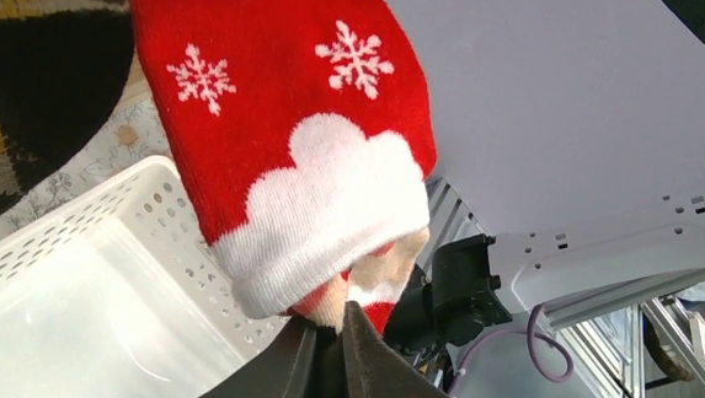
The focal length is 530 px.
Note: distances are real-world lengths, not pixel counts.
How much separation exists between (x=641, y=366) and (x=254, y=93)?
1.143 metres

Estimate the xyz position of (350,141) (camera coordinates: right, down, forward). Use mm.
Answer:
(-1, -13, 121)

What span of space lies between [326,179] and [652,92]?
0.688 metres

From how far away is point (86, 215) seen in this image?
353mm

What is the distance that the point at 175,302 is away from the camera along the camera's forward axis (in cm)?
42.2

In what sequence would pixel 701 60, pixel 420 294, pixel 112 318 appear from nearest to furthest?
pixel 112 318 → pixel 420 294 → pixel 701 60

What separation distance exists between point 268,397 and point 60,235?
0.319 m

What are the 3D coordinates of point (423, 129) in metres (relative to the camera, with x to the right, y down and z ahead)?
(0.018, -0.018, 0.138)

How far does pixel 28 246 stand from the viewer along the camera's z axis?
307mm

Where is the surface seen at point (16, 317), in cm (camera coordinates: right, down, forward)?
(-22.2, 7.8, 33.5)

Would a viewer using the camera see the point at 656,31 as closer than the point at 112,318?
No

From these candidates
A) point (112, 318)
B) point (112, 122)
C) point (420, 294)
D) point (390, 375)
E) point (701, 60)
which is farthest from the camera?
point (701, 60)

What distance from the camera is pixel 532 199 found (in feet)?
2.636

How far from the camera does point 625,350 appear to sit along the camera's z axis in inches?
39.75

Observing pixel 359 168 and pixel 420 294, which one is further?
pixel 420 294

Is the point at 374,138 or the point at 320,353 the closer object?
the point at 320,353

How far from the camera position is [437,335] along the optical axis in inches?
21.43

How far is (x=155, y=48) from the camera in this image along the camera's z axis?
0.112m

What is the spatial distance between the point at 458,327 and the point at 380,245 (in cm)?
42.3

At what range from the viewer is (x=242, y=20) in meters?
0.121

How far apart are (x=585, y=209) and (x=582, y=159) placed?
8.0 centimetres

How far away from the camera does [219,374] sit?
41.5cm

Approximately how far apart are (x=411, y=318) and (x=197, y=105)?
0.466 m
